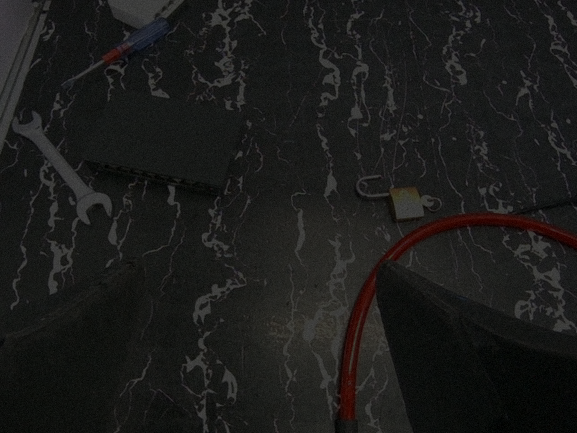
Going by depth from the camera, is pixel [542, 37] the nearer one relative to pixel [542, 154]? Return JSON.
{"result": false}
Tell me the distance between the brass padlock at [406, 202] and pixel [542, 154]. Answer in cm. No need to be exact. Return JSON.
{"result_cm": 20}
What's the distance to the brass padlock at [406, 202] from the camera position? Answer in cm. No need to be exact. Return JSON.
{"result_cm": 43}
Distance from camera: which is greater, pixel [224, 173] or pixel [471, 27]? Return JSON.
{"result": "pixel [471, 27]"}
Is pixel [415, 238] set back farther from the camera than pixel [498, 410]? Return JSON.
{"result": true}
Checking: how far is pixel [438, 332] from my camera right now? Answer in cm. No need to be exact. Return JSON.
{"result_cm": 10}
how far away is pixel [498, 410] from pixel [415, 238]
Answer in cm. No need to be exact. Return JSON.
{"result_cm": 35}
